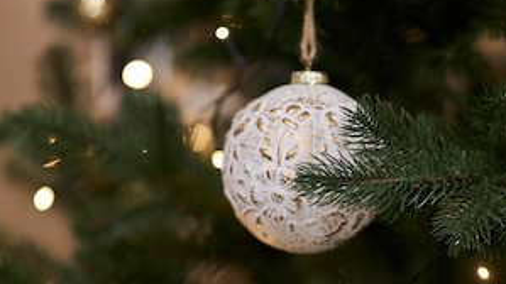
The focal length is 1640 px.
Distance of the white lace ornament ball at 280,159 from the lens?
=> The distance between the lens and the white lace ornament ball at 280,159 is 80.6 cm.
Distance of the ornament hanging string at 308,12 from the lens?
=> The distance between the lens and the ornament hanging string at 308,12 is 85.3 cm.
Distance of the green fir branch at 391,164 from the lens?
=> The distance between the lens and the green fir branch at 391,164 is 77.0 cm.
